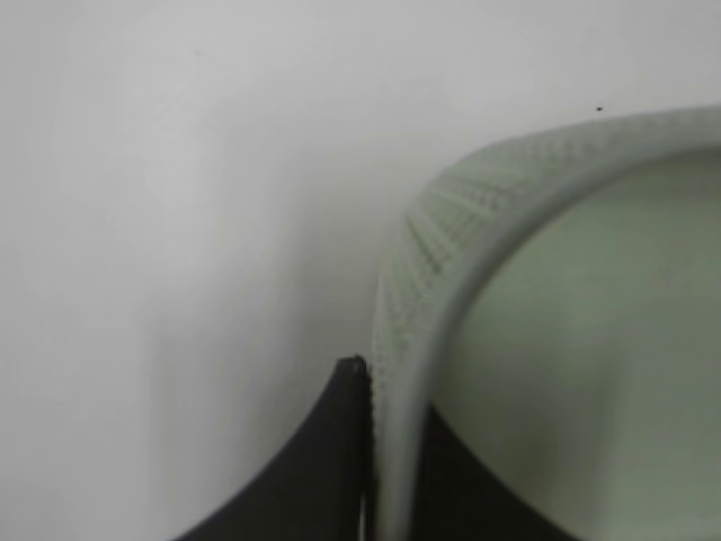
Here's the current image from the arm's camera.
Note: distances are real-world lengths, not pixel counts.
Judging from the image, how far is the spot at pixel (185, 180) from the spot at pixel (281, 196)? About 3.3 centimeters.
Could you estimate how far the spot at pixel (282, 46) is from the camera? About 19.0 centimeters.
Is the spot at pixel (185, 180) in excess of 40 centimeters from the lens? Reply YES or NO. NO.
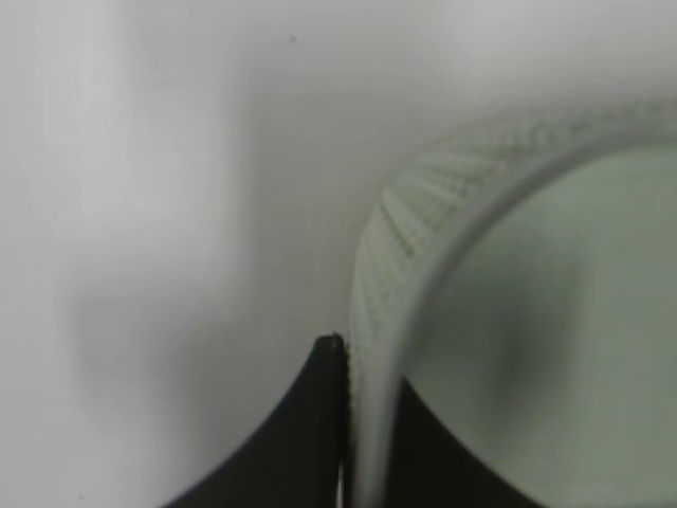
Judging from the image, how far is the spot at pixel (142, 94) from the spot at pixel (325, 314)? About 7.7 centimeters.
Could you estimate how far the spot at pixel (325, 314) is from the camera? About 15.4 centimeters.
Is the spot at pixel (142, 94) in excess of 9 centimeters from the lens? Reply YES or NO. YES.
